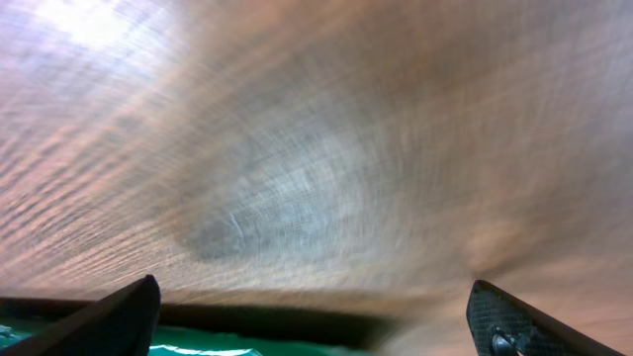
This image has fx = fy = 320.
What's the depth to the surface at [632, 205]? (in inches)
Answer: around 2.9 inches
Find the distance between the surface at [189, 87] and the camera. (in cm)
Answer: around 6.4 centimeters
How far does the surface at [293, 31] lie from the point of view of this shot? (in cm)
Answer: around 5.5 centimeters
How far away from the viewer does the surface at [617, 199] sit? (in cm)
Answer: around 7.2 centimeters
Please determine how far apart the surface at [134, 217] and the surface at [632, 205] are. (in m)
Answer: around 0.129 meters
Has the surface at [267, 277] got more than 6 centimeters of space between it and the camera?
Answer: yes
